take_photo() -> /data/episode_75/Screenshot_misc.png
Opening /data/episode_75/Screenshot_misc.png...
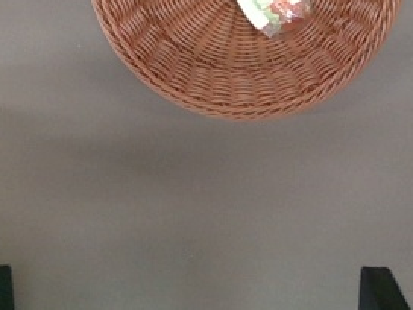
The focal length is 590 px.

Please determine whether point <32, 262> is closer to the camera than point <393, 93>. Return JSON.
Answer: {"estimate": false}
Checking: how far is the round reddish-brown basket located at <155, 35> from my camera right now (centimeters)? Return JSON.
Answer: {"estimate_cm": 58.7}
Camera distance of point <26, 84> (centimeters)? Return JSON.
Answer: {"estimate_cm": 63.9}
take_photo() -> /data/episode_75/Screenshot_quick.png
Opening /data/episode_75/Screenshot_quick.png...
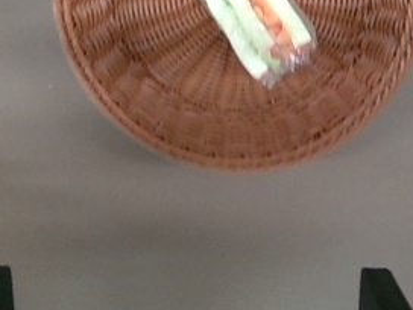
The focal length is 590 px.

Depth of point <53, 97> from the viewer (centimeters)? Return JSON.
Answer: {"estimate_cm": 54.8}
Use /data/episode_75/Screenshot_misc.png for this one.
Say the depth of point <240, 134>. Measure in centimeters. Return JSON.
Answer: {"estimate_cm": 64.5}
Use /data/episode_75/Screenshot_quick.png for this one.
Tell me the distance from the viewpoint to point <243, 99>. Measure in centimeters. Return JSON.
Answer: {"estimate_cm": 52.4}
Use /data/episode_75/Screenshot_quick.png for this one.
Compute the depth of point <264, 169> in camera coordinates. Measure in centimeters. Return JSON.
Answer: {"estimate_cm": 50.2}
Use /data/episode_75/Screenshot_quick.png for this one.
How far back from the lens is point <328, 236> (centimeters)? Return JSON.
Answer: {"estimate_cm": 58.8}
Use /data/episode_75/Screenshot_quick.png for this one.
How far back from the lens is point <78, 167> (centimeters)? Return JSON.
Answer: {"estimate_cm": 57.5}
